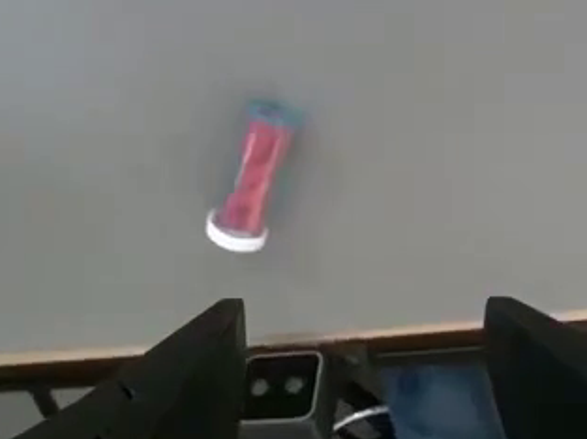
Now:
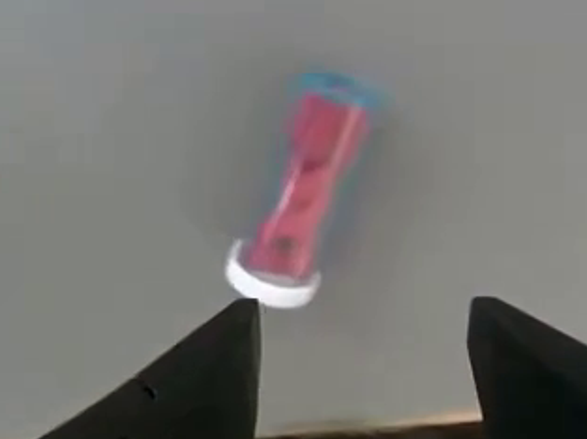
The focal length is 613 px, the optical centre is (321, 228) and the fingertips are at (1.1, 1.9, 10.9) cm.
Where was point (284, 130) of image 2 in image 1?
[238, 137]
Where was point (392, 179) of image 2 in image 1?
[313, 168]
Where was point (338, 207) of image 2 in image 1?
[277, 186]
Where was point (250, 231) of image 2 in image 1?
[218, 200]
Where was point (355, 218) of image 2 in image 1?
[291, 193]
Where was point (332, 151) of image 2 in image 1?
[270, 152]
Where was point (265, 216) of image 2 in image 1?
[227, 192]
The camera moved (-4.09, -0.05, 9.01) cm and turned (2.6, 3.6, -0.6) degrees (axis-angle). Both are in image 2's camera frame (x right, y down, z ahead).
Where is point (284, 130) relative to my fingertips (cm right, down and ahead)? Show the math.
In image 1: (238, 137)
Lens distortion: small
With the camera's turn undone = (238, 137) rotated by (-2.6, -3.6, 0.6) degrees = (200, 163)
Disparity in x = 200 - 284 = -84 px
Pixels from centre = 200 - 321 = -121 px
Depth = (focal length × move right - pixels from centre × move ahead) / disparity = (613 × (-4.09) - (-121) × 9.01) / (-84) = (-2507.17 - (-1090.21)) / (-84) = -1416.96 / (-84) = 16.9 cm
Right of the camera = (x - centre x) × depth / focal length = (284 - 321) × 16.9 / 613 = -1.0 cm
Down from the camera = (y - centre y) × depth / focal length = (130 - 228) × 16.9 / 613 = -2.7 cm
Offset = (right, down, depth) - fingertips = (-1.0, -2.7, 16.9) - (1.1, 1.9, 10.9) = (-2.1, -4.6, 6.0) cm
Between the fingers? no
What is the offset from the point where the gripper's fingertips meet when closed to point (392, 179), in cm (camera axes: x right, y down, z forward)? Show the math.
In image 1: (313, 168)
Lens distortion: small
With the camera's turn undone = (313, 168) rotated by (-2.6, -3.6, 0.6) degrees = (275, 196)
Disparity in x = 275 - 392 = -117 px
Pixels from centre = 275 - 321 = -46 px
Depth = (focal length × move right - pixels from centre × move ahead) / disparity = (613 × (-4.09) - (-46) × 9.01) / (-117) = (-2507.17 - (-414.46)) / (-117) = -2092.71 / (-117) = 17.9 cm
Right of the camera = (x - centre x) × depth / focal length = (392 - 321) × 17.9 / 613 = 2.1 cm
Down from the camera = (y - centre y) × depth / focal length = (179 - 228) × 17.9 / 613 = -1.4 cm
Offset = (right, down, depth) - fingertips = (2.1, -1.4, 17.9) - (1.1, 1.9, 10.9) = (1.0, -3.3, 7.0) cm
Between the fingers? no
